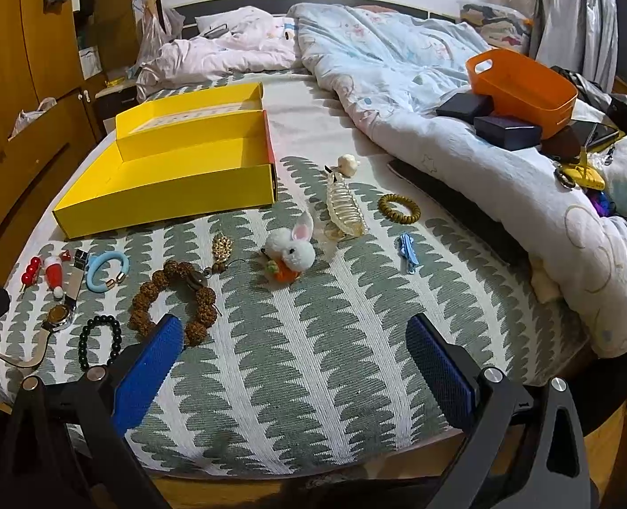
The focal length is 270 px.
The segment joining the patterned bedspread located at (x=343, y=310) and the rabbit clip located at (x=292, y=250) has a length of 71 mm.
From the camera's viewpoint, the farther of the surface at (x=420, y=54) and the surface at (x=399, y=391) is the surface at (x=420, y=54).
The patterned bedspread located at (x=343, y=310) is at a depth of 246 mm.
